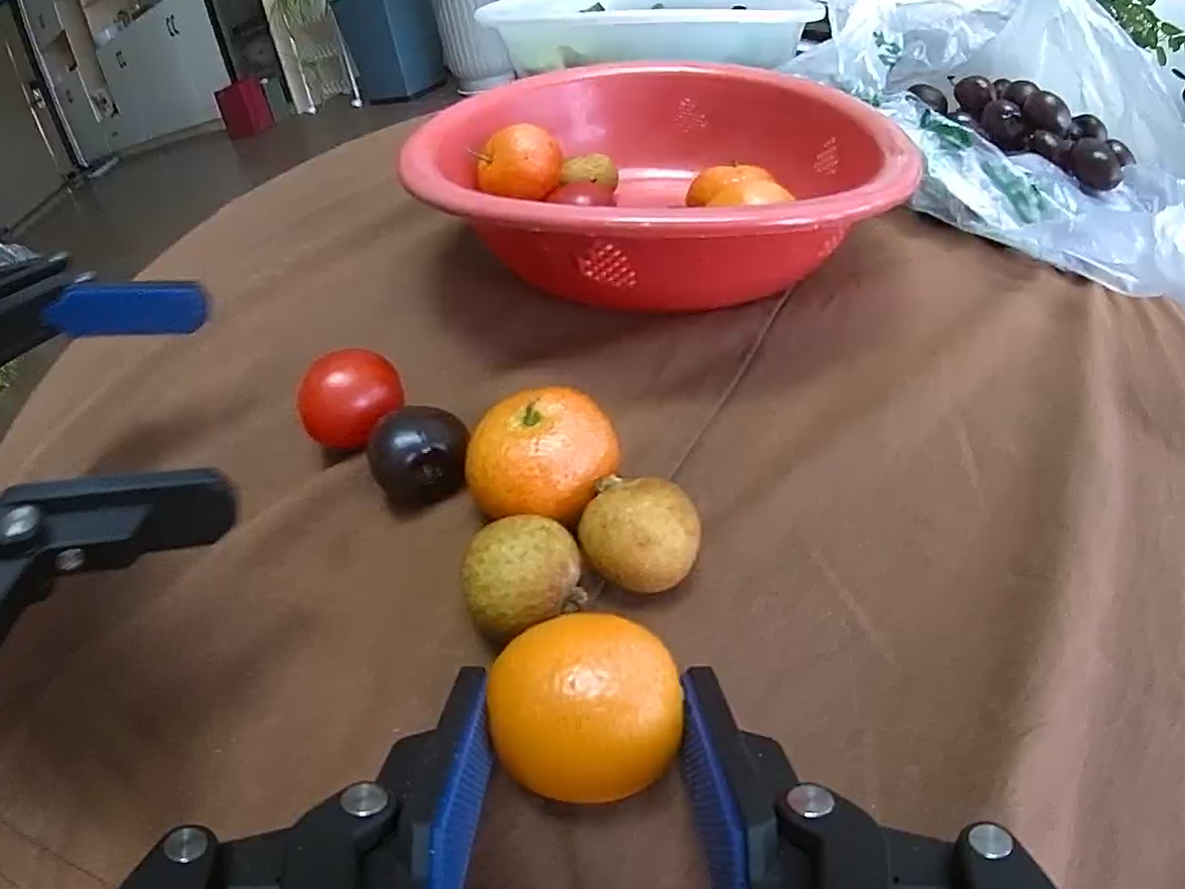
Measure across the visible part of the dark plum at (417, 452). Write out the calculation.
Real span ≈ 2.9 cm
Edges: (417, 406), (417, 508)
Apparent span = 508 - 406 = 102 px
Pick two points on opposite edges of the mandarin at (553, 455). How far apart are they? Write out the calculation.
Real span ≈ 3.8 cm
Edges: (466, 449), (620, 461)
Apparent span = sqrt((620 - 466)^2 + (461 - 449)^2) = 154 px
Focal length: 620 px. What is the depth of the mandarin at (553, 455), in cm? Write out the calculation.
Depth = focal length * real span / apparent span = 620 * 3.8 / 154 = 15.3 cm
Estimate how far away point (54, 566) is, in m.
0.084
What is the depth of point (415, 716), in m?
0.136
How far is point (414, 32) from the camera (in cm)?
172.3
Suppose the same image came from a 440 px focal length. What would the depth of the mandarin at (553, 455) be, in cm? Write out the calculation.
Depth = focal length * real span / apparent span = 440 * 3.8 / 154 = 10.9 cm
